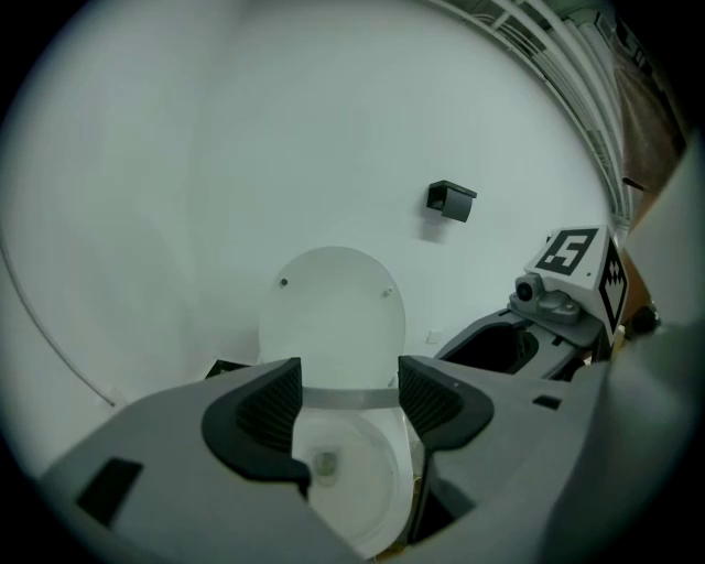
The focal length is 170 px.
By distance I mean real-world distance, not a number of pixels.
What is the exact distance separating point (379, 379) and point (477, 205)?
847 millimetres

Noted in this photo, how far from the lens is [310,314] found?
389 mm

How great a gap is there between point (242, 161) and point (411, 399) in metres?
0.817

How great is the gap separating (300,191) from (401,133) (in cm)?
46.5

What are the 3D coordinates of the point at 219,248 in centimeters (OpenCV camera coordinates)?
(-56.6, -13.5, 59.3)

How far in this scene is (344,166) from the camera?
0.552m

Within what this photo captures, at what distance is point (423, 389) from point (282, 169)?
723 millimetres

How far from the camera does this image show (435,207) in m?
0.601

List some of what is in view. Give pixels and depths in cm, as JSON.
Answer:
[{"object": "lid", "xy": [329, 313], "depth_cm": 39.4}]

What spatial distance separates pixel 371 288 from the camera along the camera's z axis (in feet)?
1.284

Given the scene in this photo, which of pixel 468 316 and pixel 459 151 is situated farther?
pixel 468 316

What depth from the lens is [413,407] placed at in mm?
73

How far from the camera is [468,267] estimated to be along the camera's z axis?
28.97 inches

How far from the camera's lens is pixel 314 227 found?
2.023ft

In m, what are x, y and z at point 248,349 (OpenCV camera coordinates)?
(-0.561, 0.378, 0.773)

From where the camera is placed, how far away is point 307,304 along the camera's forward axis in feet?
1.261

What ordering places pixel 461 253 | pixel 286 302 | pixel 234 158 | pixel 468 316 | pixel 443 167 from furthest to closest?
pixel 468 316
pixel 461 253
pixel 443 167
pixel 234 158
pixel 286 302

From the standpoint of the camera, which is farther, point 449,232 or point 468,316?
point 468,316
